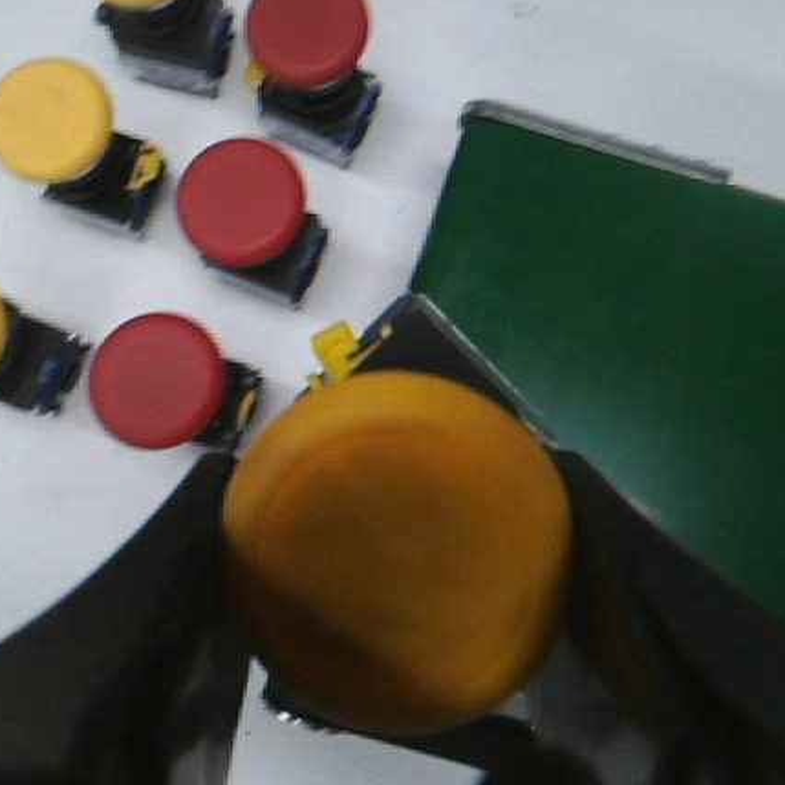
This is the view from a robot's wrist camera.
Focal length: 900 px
> Determine whether the yellow button at (397, 548) is narrower than 8 cm. (yes/no)
Yes
